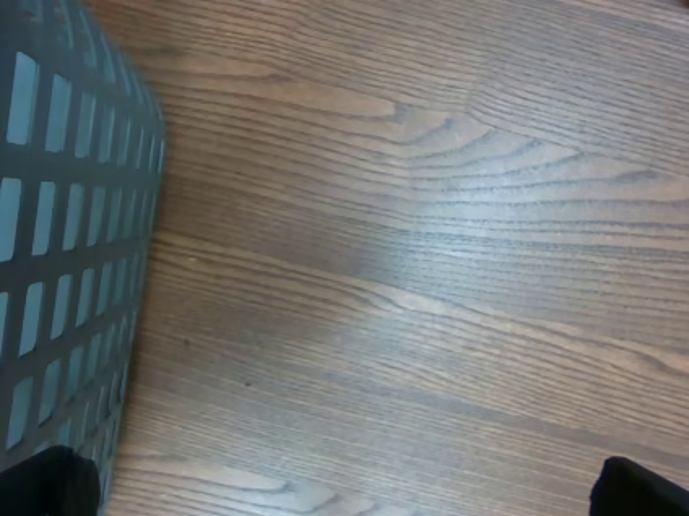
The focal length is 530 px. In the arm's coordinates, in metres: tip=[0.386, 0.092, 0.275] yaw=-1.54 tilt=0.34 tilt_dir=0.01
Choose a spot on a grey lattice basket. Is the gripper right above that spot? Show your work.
Grey lattice basket: pixel (30, 216)
Going straight down, the gripper lands at: (337, 294)
Offset right in the image ≈ -0.101 m
Offset up in the image ≈ 0.049 m
Image right, in the arm's axes = (cos(yaw), sin(yaw)) = (cos(-1.54), sin(-1.54)) = (0.031, -1.000)
Image up, in the arm's axes = (-sin(yaw), cos(yaw)) = (1.000, 0.031)
Move = offset right × image right + offset up × image up = -0.101 × (0.031, -1.000) + 0.049 × (1.000, 0.031) = (0.046, 0.103) m
Target = tip + move = (0.386, 0.092) + (0.046, 0.103) = (0.432, 0.195) m
Distance to move = √(0.046² + 0.103²) = 0.113 m
Lined up (within 0.02 m)? 0.113 ≥ 0.02, so no
